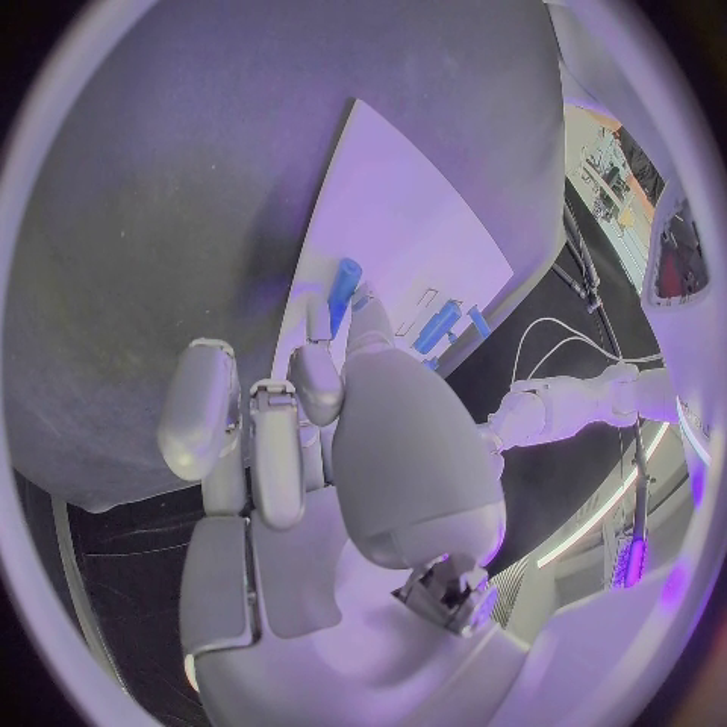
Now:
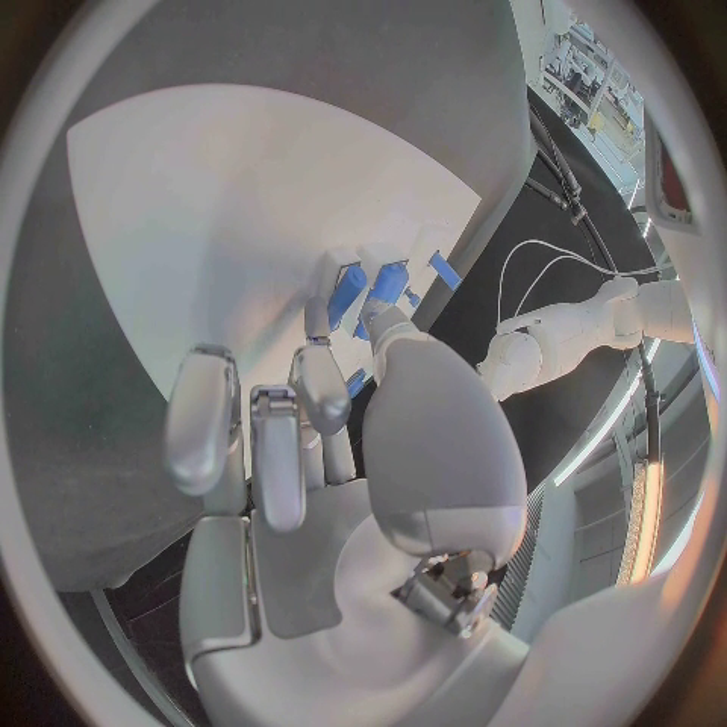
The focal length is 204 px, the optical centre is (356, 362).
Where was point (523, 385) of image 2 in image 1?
[526, 439]
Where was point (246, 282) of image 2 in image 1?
[378, 273]
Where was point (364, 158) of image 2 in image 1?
[458, 227]
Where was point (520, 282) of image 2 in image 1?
[535, 353]
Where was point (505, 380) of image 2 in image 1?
[510, 431]
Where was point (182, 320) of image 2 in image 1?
[336, 274]
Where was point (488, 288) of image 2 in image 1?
[506, 353]
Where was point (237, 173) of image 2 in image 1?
[407, 208]
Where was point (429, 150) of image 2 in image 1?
[490, 231]
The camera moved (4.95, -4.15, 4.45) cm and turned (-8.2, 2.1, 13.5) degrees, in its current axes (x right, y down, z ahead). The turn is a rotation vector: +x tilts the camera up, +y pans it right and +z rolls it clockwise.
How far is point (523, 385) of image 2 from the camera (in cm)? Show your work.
Same point in image 1: (526, 439)
Lens distortion: too large to triangulate
Estimated depth ≈ 28.8 cm
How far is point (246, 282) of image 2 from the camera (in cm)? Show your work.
Same point in image 1: (378, 273)
Lens distortion: too large to triangulate
Estimated depth ≈ 8.8 cm
